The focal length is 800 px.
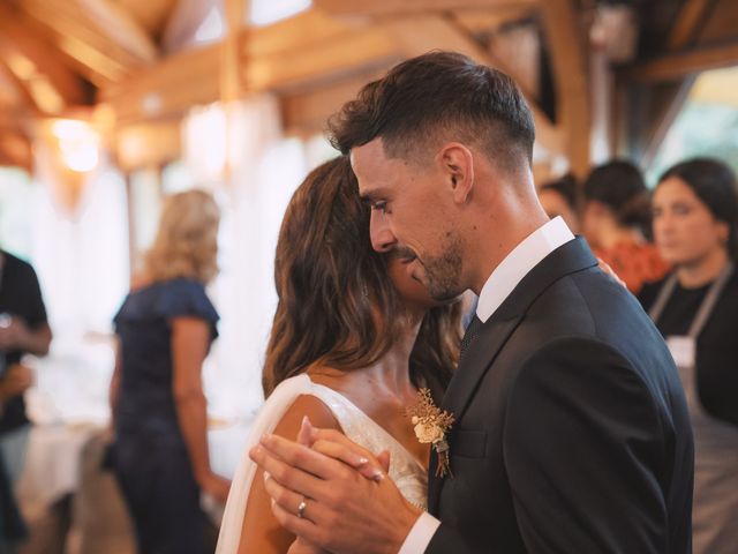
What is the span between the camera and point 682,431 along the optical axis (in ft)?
3.29

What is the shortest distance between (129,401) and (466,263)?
2.05m

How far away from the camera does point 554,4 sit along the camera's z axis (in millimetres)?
3803

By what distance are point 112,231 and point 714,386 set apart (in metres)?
7.81

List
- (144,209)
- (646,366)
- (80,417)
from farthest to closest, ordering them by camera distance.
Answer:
(144,209), (80,417), (646,366)

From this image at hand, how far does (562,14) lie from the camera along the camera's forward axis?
3854 mm

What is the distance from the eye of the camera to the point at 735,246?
96.7 inches

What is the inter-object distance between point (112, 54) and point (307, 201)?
772cm

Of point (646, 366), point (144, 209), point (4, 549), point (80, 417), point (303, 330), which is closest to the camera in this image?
point (646, 366)

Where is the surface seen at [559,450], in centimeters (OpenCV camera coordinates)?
(21, 19, 87)

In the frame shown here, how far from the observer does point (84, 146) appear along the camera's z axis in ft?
29.5

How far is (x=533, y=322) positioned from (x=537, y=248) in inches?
5.0

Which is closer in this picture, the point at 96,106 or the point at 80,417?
the point at 80,417

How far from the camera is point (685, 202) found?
249 cm

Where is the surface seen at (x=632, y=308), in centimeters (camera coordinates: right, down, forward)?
(34, 4, 102)

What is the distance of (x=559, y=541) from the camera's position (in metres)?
0.87

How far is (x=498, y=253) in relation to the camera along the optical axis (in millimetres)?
1088

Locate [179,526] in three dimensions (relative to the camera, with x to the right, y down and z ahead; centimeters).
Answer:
(-67, 88, 282)

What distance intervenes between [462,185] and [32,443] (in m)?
3.93

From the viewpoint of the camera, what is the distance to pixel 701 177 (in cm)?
249

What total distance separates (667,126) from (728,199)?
198cm

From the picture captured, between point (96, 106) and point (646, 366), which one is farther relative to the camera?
point (96, 106)

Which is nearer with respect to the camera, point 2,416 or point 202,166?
point 2,416
